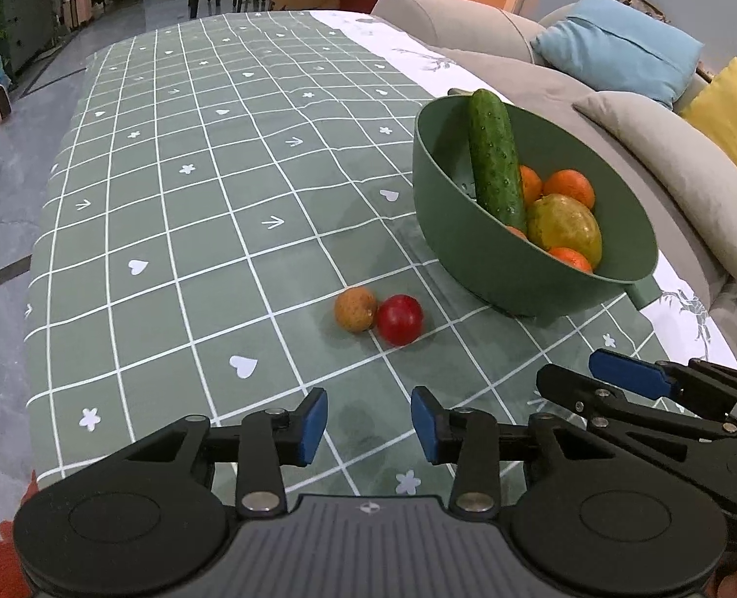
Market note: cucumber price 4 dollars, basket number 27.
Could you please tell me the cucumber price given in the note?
4 dollars.
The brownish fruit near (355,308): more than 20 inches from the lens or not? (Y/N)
N
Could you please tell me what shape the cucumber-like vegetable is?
It is long and cylindrical with rounded ends.
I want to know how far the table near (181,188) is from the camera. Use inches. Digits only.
10.0
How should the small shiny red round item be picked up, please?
Gently, with a light grip.
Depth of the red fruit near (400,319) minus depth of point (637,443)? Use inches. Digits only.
4.3
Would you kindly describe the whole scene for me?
A surface covered with a green cloth patterned with white lines, hearts and flowers holds a green container of produce and two small round items. Cushions in beige, blue and yellow can be seen behind it. Dark gripper parts are visible in the foreground.
